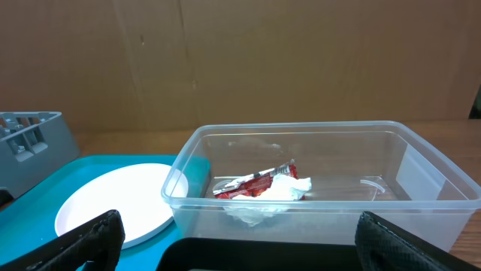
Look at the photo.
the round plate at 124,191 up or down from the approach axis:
down
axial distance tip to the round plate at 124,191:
26.0 centimetres
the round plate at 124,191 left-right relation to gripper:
left
